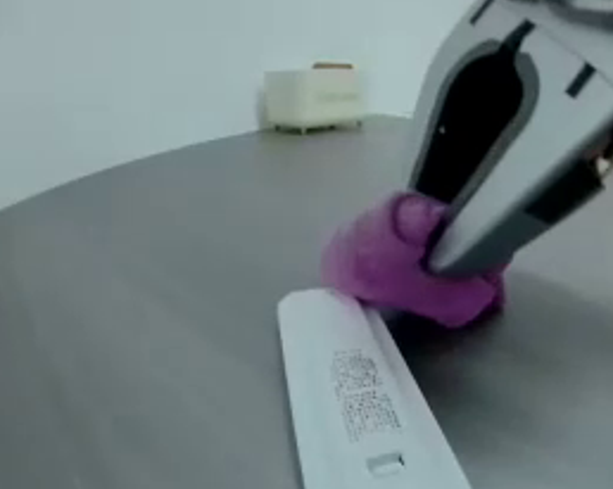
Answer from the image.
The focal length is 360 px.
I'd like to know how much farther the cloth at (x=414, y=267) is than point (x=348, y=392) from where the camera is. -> 3.9 cm
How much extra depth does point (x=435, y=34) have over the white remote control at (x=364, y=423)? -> 113.1 cm
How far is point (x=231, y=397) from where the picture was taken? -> 14.6 cm
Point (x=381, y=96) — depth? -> 112.3 cm
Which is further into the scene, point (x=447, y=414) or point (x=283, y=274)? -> point (x=283, y=274)
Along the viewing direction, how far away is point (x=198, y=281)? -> 24.2 cm
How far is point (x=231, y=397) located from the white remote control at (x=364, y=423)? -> 7.2 cm
